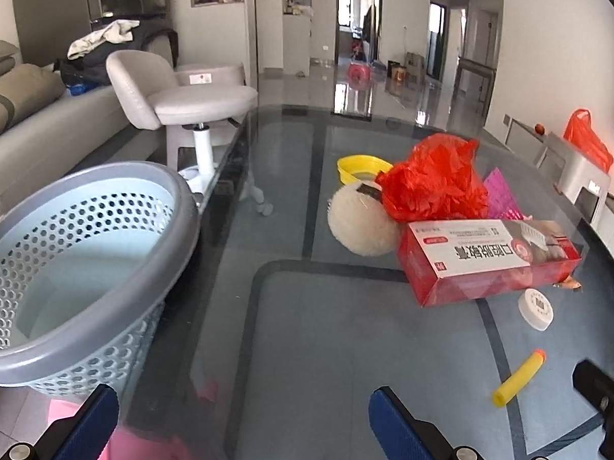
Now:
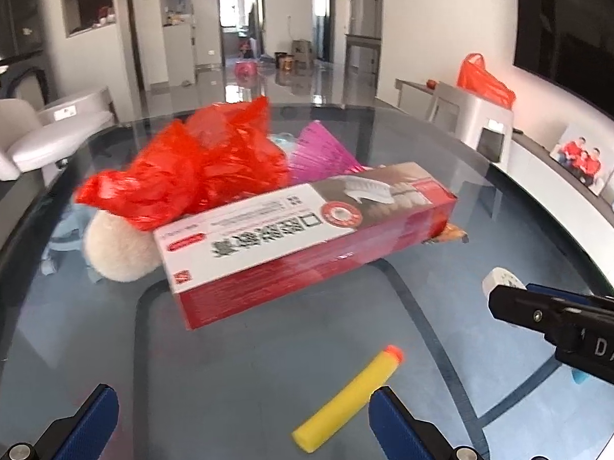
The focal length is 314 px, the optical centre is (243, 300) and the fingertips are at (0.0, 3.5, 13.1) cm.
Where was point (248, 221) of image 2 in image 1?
[471, 237]
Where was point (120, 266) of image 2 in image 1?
[368, 242]
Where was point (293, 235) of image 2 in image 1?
[498, 257]
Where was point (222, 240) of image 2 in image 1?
[460, 247]
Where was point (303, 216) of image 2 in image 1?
[502, 245]
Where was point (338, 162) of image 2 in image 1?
[508, 207]
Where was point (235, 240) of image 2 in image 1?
[467, 249]
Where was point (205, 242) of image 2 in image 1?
[449, 244]
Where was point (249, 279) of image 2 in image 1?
[474, 281]
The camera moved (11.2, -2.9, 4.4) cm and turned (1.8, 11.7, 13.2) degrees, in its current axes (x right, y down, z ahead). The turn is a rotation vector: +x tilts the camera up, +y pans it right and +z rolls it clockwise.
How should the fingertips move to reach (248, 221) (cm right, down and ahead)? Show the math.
Same point in image 1: (471, 237)
Lens distortion: too large to triangulate
Depth ≈ 17.1 cm
Right of the camera = (x - centre x) × depth / focal length = (248 - 243) × 17.1 / 314 = 0.3 cm
Down from the camera = (y - centre y) × depth / focal length = (221 - 300) × 17.1 / 314 = -4.3 cm
From the fingertips = (right, down, depth) - fingertips = (0.3, -4.3, 17.1) - (0.0, 3.5, 13.1) = (0.3, -7.8, 4.0) cm
Is that point where the fingertips would close? no
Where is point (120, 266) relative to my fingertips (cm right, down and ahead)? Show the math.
Same point in image 1: (368, 242)
Lens distortion: too large to triangulate
Depth ≈ 18.2 cm
Right of the camera ≈ -7.6 cm
Down from the camera ≈ -2.1 cm
From the fingertips = (right, down, depth) - fingertips = (-7.6, -2.1, 18.2) - (0.0, 3.5, 13.1) = (-7.6, -5.6, 5.1) cm
Is that point where the fingertips would close? no
